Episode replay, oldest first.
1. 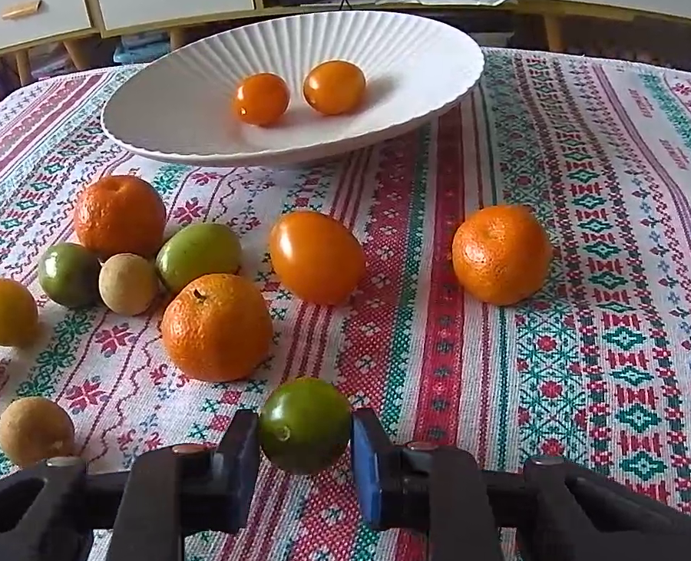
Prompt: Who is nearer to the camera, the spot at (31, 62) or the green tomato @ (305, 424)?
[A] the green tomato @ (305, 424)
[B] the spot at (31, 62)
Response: A

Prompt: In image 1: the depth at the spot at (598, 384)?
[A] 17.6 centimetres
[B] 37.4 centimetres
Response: A

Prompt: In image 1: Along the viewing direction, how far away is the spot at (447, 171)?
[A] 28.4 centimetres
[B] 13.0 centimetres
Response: A

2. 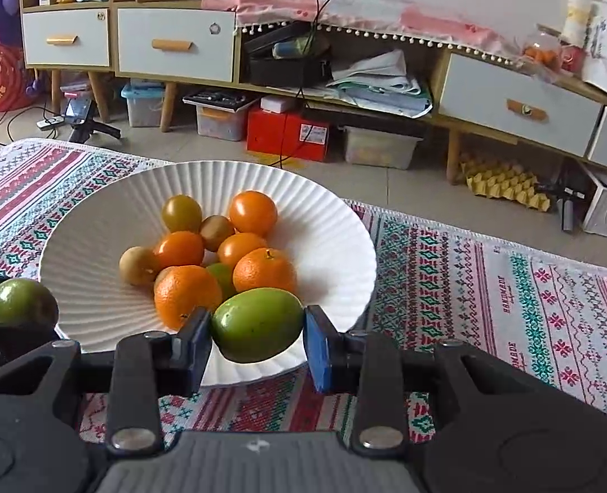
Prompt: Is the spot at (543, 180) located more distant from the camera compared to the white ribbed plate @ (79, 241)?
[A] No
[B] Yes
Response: B

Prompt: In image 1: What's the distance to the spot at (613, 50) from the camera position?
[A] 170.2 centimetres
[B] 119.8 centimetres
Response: B

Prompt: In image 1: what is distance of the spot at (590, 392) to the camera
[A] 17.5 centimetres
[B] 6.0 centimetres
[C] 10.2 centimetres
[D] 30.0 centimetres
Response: A

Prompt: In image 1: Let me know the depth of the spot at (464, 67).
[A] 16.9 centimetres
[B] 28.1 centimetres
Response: B

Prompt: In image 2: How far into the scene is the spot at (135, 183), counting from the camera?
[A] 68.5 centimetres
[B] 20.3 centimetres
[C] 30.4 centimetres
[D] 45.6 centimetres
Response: C

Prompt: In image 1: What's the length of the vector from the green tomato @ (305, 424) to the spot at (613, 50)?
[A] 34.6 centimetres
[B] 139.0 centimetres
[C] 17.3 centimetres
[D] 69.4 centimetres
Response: B

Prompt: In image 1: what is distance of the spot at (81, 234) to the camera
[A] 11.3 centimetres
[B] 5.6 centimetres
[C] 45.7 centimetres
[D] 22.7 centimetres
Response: D

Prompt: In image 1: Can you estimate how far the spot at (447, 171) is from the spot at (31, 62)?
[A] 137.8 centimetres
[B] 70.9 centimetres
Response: A

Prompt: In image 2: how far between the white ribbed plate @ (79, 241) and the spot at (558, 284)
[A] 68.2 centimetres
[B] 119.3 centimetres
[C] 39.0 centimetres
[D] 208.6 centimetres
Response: C

